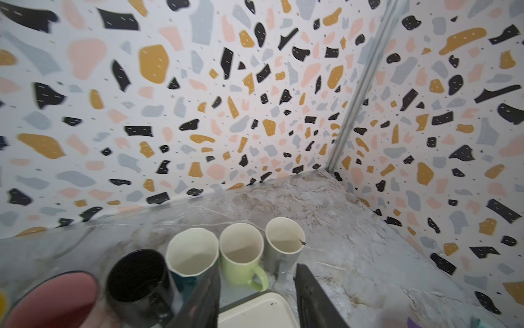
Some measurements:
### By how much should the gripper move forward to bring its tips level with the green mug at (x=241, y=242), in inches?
Still 8.7 inches.

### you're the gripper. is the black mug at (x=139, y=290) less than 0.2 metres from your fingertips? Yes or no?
no

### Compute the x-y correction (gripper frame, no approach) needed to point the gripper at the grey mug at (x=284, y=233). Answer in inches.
Shift 2.4 inches right and 8.1 inches down.

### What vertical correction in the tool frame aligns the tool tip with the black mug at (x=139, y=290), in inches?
It's 9.5 inches down.

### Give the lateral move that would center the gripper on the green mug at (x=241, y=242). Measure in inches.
Approximately 1.3 inches left.

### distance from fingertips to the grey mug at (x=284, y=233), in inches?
My estimate: 12.8 inches.

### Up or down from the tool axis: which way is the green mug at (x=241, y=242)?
The gripper should go down.

